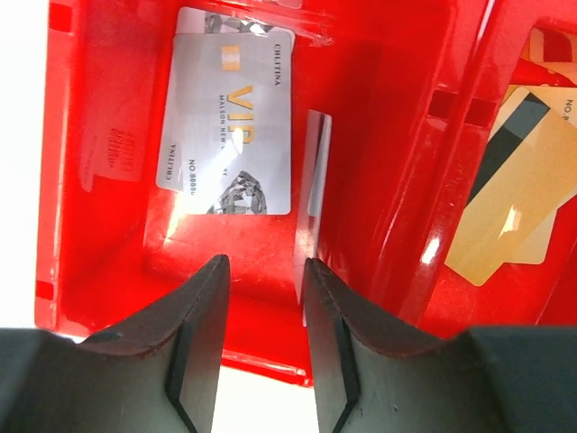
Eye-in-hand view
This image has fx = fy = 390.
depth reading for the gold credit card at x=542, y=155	7.3 inches
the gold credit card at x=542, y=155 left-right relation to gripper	right
